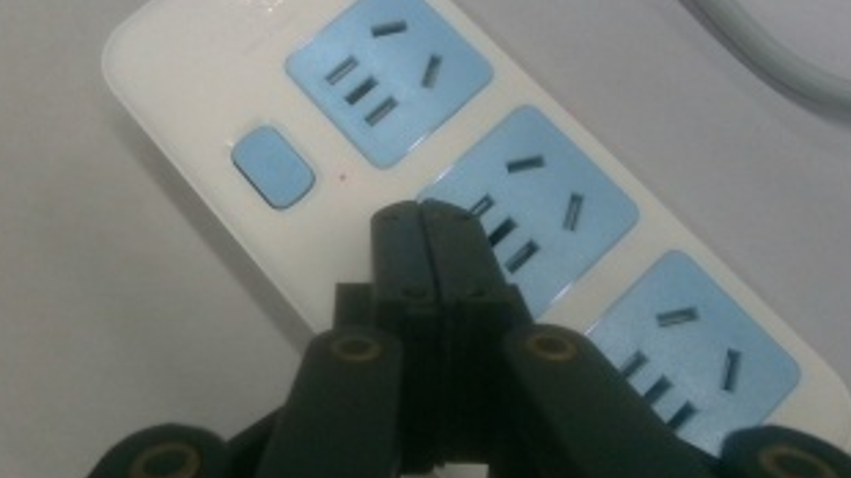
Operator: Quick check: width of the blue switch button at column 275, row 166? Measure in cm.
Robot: Probably around 1.1 cm.
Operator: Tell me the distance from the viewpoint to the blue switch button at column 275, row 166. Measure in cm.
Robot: Roughly 12.6 cm from the viewpoint.
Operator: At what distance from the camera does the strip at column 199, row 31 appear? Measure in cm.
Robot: Around 13.4 cm.
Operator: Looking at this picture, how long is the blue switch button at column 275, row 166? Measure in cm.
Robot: 1.8 cm end to end.
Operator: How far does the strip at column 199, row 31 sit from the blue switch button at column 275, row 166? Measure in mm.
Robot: Around 37 mm, point to point.
